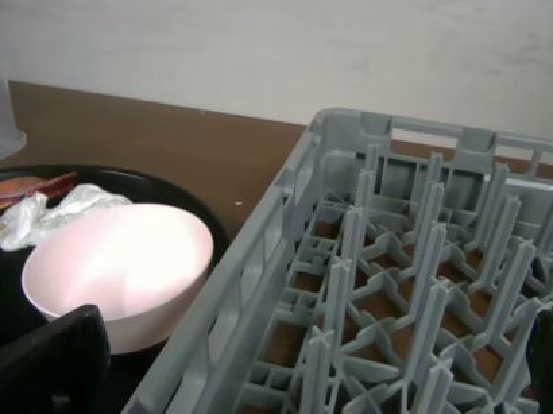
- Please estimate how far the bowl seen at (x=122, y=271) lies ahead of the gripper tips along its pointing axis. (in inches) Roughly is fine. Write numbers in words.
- Eight inches.
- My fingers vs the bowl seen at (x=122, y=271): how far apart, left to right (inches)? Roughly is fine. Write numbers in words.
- Six inches to the left.
